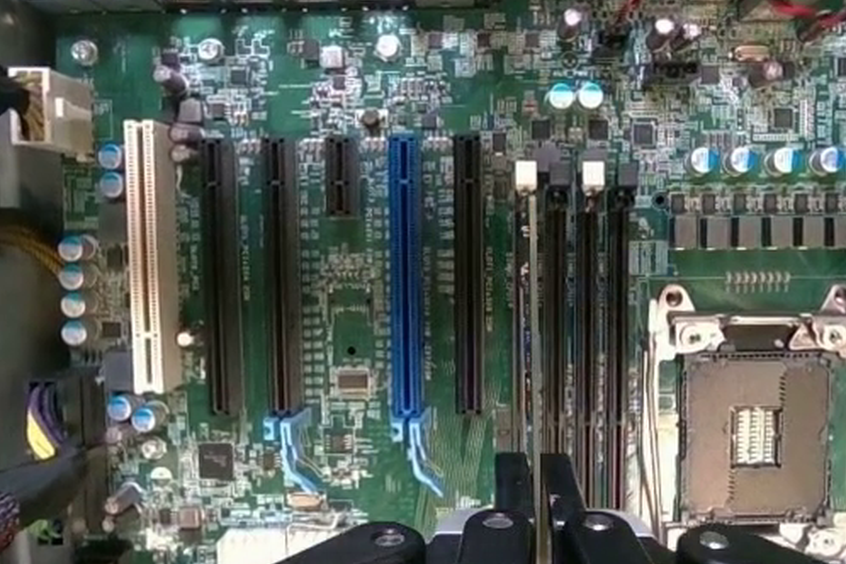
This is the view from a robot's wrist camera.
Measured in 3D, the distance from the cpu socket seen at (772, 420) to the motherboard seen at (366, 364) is fourteen centimetres.
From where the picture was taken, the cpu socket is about twenty-two centimetres away.
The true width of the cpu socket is five centimetres.
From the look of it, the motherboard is twenty-three centimetres from the camera.
